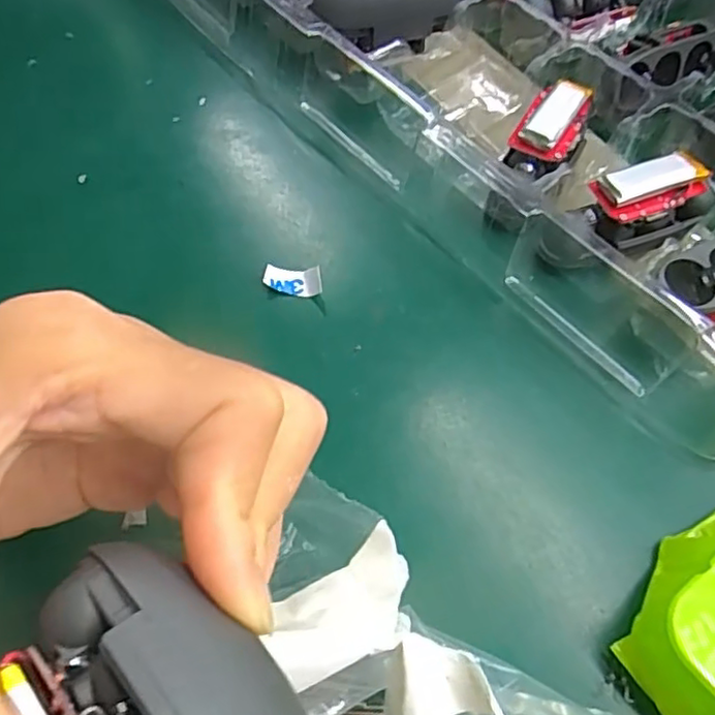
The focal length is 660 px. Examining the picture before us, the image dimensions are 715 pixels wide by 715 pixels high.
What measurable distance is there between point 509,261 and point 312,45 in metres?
0.141

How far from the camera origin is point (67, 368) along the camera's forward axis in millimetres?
123

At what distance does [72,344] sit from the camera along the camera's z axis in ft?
0.410

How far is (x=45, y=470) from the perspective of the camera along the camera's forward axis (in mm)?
163

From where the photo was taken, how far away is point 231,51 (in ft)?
0.956

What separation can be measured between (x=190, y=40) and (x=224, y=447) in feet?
0.870

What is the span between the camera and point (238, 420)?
0.411ft

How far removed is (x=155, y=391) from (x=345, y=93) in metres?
0.203

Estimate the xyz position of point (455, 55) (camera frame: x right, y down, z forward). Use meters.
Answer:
(0.043, -0.133, 0.292)

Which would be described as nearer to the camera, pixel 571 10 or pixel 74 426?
pixel 74 426

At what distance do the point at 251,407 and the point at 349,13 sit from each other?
195 millimetres

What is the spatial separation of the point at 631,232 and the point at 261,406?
0.515 feet

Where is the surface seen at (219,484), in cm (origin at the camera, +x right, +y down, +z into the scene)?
(-2.6, 2.3, 12.3)

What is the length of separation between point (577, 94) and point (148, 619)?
0.722 ft

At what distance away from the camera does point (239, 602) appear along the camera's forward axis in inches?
4.79

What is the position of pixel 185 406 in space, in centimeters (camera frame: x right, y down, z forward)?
(-3.2, 0.9, 12.4)

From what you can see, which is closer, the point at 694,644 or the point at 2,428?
the point at 2,428

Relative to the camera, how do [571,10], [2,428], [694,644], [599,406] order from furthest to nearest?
[571,10]
[599,406]
[694,644]
[2,428]

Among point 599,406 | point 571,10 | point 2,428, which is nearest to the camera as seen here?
point 2,428

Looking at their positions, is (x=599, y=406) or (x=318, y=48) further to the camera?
(x=318, y=48)

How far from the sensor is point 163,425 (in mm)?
125

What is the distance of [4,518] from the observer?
166 mm

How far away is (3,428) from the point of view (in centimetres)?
12.1
